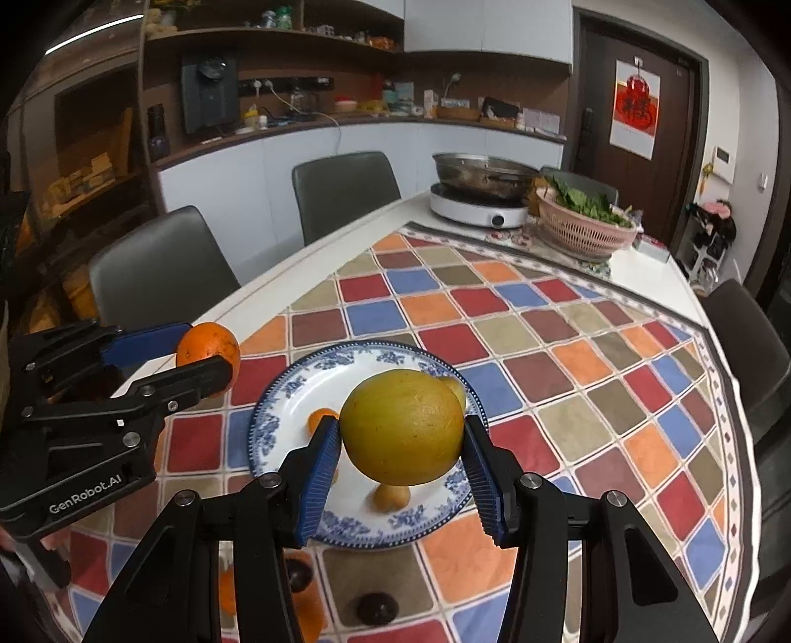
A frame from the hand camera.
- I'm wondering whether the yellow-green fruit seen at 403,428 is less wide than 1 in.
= Nope.
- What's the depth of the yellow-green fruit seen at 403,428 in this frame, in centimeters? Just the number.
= 9.8
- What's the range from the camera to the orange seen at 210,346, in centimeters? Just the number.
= 13.5
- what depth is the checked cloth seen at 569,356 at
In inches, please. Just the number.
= 13.5
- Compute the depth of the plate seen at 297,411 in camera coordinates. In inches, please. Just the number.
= 10.9
